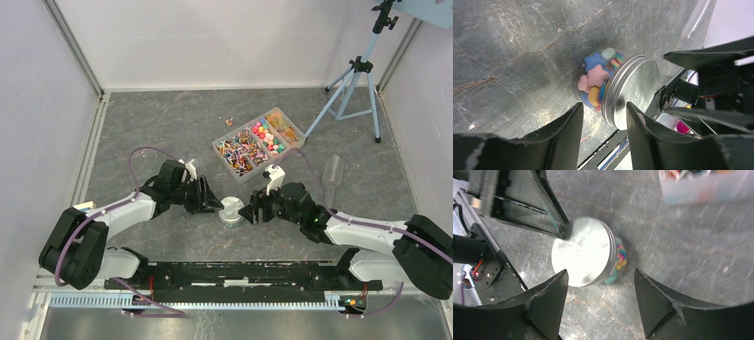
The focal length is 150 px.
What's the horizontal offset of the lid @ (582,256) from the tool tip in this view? 0.021m to the left.
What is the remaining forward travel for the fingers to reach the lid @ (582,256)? Around 0.026m.
